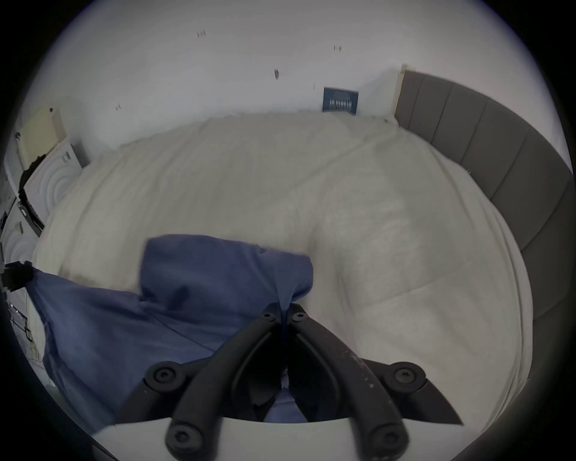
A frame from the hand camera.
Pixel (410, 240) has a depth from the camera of 19.2 cm.
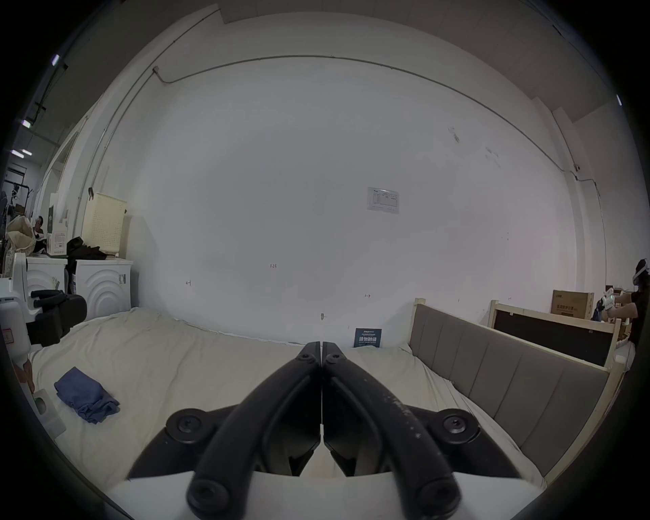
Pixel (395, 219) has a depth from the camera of 122.1 cm.
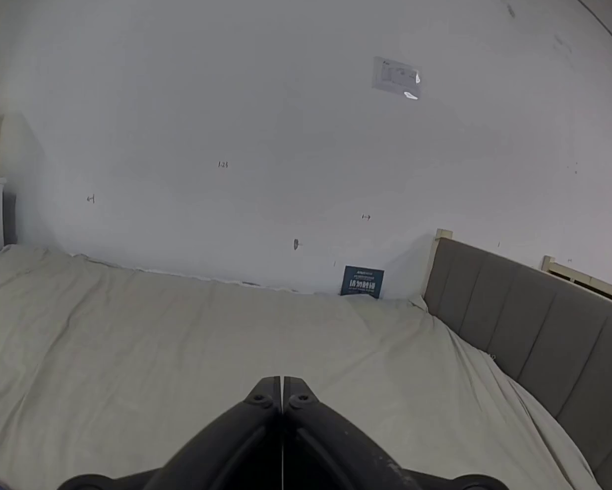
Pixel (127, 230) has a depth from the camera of 109.5 cm.
